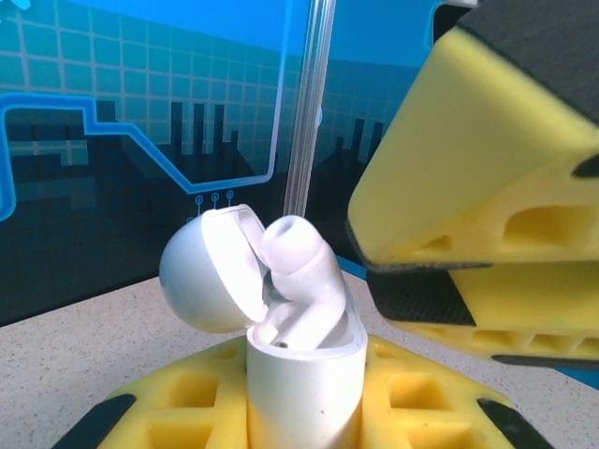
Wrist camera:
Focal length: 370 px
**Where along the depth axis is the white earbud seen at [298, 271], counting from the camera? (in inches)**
I'd say 3.1 in.

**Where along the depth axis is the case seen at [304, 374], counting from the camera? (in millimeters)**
That's 63 mm.

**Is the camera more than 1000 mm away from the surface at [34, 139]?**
No

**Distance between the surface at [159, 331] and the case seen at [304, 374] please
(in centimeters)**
Around 49.9 cm.

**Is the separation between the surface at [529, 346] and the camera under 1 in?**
No

